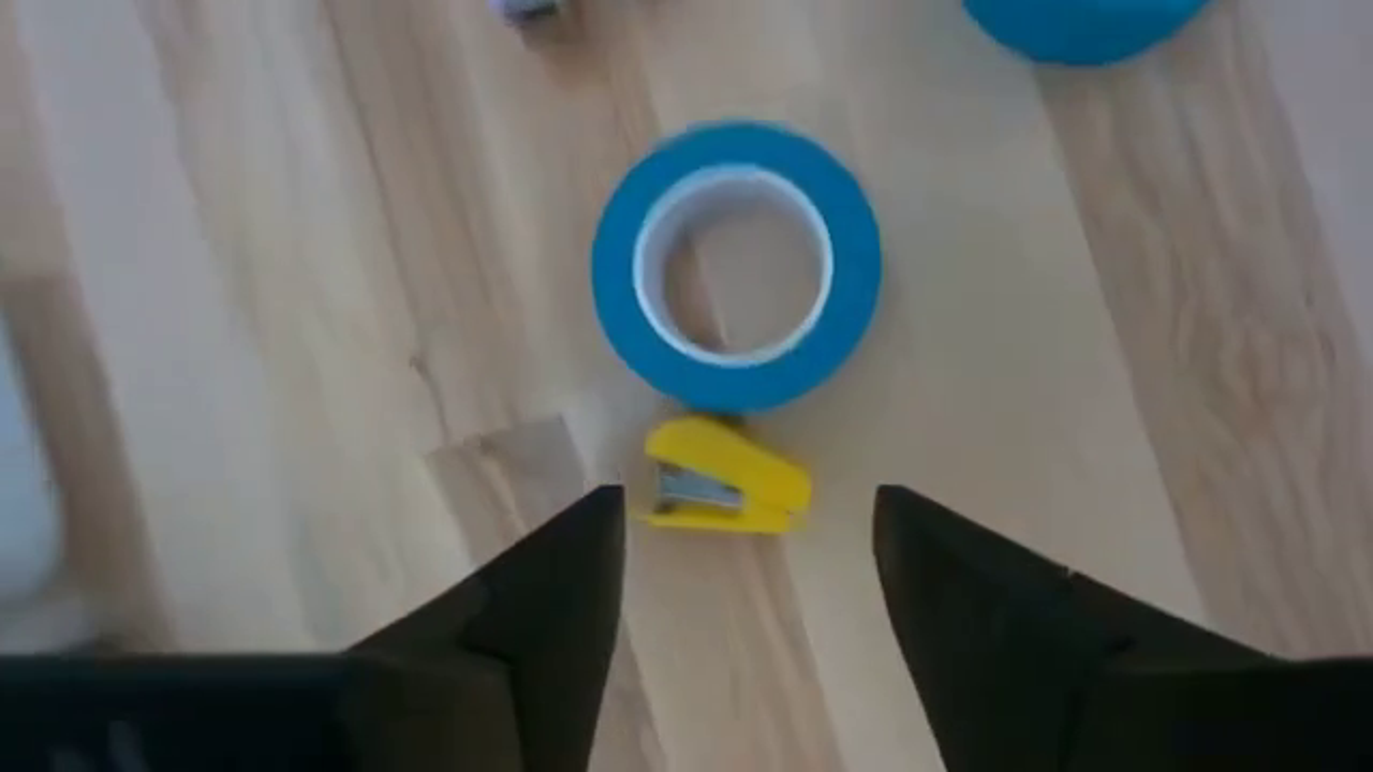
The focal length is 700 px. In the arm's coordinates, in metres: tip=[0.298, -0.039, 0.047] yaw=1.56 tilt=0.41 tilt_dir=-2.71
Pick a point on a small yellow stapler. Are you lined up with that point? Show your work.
Small yellow stapler: at (732, 490)
Spot straight below the gripper: (775, 482)
Offset right in the image ~ -0.010 m
Offset up in the image ~ -0.002 m
Image right, in the arm's axes = (cos(yaw), sin(yaw)) = (cos(1.56), sin(1.56)) = (0.011, 1.000)
Image up, in the arm's axes = (-sin(yaw), cos(yaw)) = (-1.000, 0.011)
Move = offset right * image right + offset up * image up = -0.010 * (0.011, 1.000) + (-0.002) * (-1.000, 0.011) = (0.002, -0.010) m
Goal = tip + move = (0.298, -0.039) + (0.002, -0.010) = (0.300, -0.049) m
Length of the move = sqrt(0.002**2 + (-0.010)**2) = 0.010 m
Lined up (within 0.02 m)? 0.010 < 0.02, so yes
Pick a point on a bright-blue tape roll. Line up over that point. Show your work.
Bright-blue tape roll: at (736, 161)
Spot straight below the gripper: (775, 482)
Offset right in the image ~ -0.007 m
Offset up in the image ~ 0.068 m
Image right, in the arm's axes = (cos(yaw), sin(yaw)) = (cos(1.56), sin(1.56)) = (0.011, 1.000)
Image up, in the arm's axes = (-sin(yaw), cos(yaw)) = (-1.000, 0.011)
Move = offset right * image right + offset up * image up = -0.007 * (0.011, 1.000) + 0.068 * (-1.000, 0.011) = (-0.068, -0.006) m
Goal = tip + move = (0.298, -0.039) + (-0.068, -0.006) = (0.230, -0.045) m
Length of the move = sqrt((-0.068)**2 + (-0.006)**2) = 0.068 m
Lined up before moving (within 0.02 m)? 0.068 >= 0.02, so no
